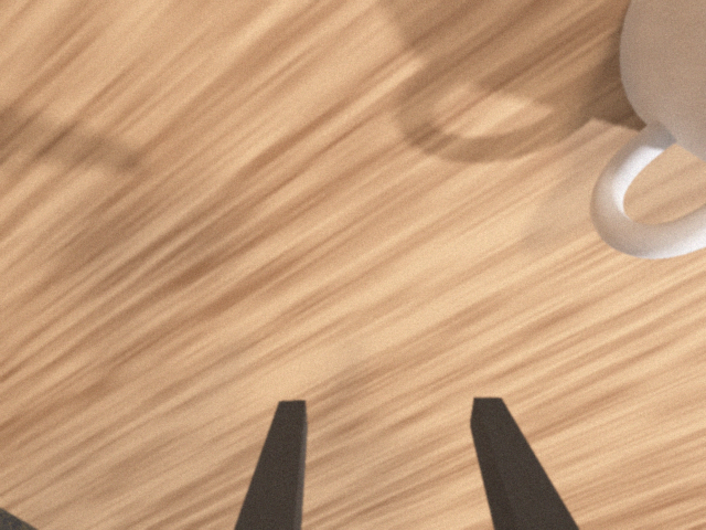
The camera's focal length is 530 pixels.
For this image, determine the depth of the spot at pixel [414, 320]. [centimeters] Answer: 24.3 cm
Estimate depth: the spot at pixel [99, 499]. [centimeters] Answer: 31.0 cm
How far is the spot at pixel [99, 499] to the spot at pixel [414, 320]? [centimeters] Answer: 21.8 cm
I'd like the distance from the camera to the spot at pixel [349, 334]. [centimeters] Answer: 24.7 cm
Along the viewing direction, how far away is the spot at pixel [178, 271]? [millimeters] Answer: 229 mm
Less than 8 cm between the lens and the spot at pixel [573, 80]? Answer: no
